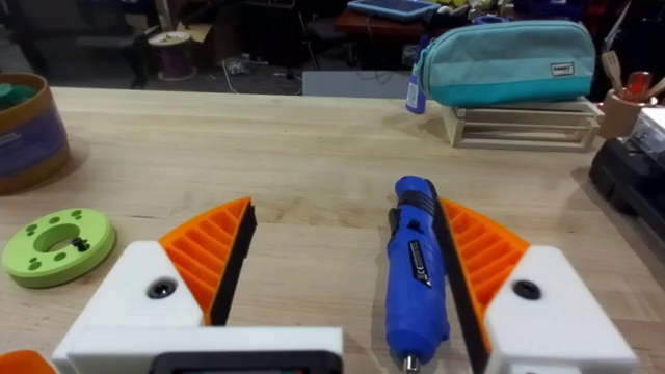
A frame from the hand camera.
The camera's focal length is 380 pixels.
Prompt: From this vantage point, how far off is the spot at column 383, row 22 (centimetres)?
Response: ~137.4 centimetres

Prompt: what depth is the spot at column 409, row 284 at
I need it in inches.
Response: ~11.6 inches

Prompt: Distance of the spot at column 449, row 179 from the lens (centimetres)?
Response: ~47.3 centimetres

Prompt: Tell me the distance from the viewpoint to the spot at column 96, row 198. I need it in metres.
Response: ~0.438 metres

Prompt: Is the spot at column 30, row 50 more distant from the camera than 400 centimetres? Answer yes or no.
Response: no

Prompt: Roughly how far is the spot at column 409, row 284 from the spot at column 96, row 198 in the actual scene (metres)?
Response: ~0.369 metres

